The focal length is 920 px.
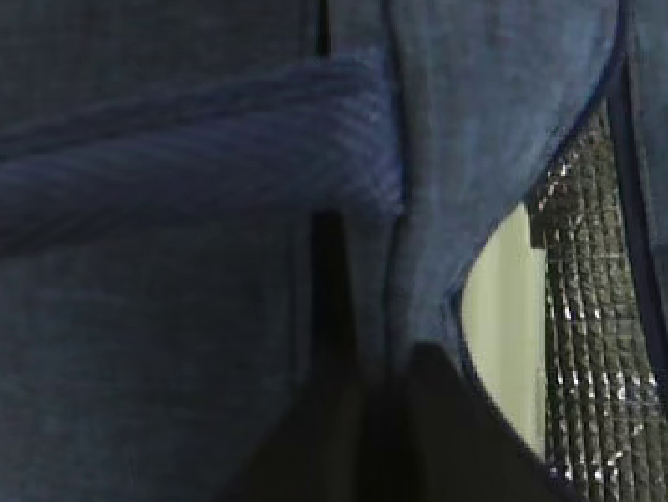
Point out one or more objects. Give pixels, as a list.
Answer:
- lunch box [504,311]

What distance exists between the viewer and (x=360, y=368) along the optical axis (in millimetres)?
109

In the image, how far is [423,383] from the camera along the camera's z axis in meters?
0.105

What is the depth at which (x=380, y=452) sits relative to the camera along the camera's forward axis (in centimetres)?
10.3

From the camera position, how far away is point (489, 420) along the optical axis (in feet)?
0.320
